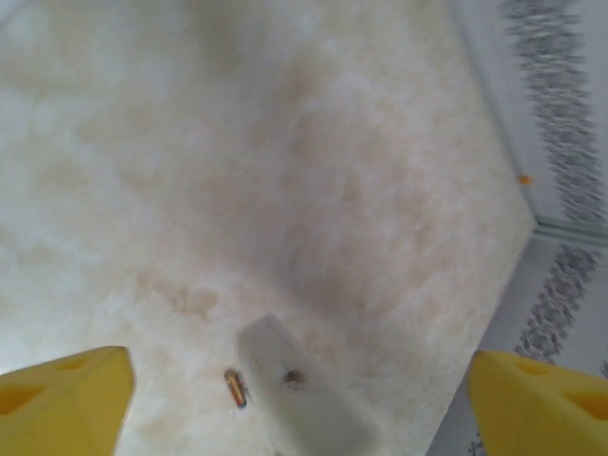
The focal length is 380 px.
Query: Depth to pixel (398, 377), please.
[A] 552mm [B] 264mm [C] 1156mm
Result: A
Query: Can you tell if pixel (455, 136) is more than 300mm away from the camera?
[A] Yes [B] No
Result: A
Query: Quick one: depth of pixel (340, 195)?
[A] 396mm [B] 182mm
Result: A
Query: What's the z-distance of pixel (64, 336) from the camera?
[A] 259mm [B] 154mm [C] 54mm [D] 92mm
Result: A
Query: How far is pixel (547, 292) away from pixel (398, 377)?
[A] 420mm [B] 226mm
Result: A
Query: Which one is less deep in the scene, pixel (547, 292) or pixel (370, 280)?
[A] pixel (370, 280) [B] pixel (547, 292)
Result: A
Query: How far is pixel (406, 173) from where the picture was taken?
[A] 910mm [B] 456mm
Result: B
